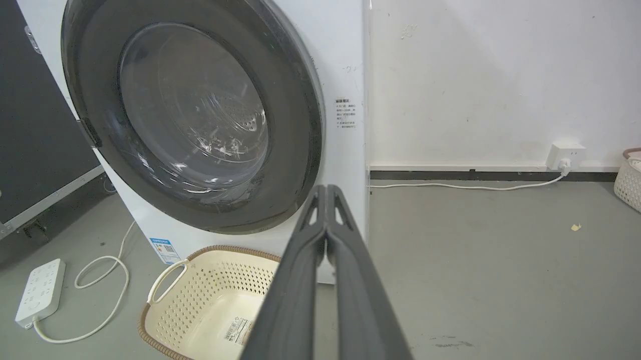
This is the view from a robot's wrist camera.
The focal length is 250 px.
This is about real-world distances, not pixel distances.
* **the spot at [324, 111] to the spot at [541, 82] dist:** 81.5cm.
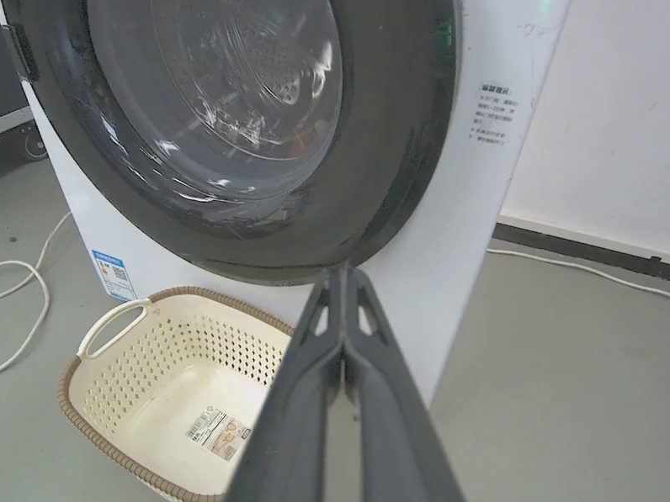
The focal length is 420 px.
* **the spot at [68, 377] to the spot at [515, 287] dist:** 80.5cm.
